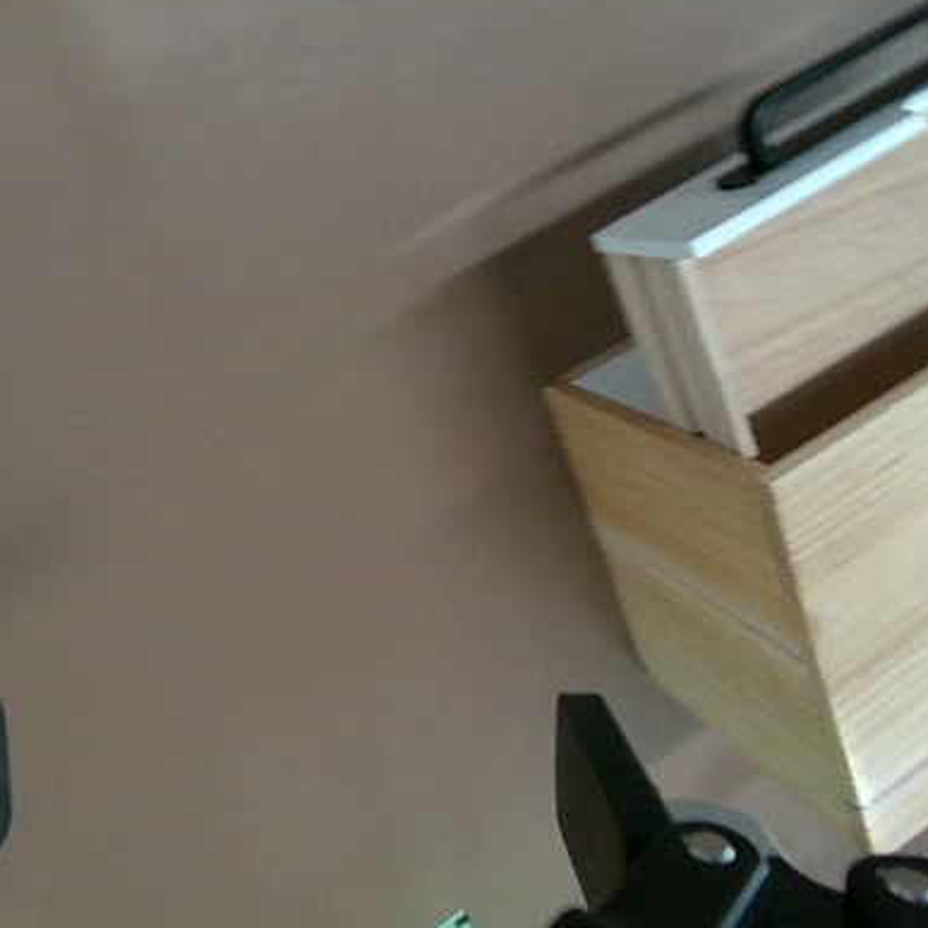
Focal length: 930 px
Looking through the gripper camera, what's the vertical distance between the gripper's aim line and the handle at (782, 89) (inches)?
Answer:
6.7 inches up
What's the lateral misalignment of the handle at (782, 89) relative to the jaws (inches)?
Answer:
8.7 inches to the right
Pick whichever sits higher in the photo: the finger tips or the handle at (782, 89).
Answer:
the handle at (782, 89)
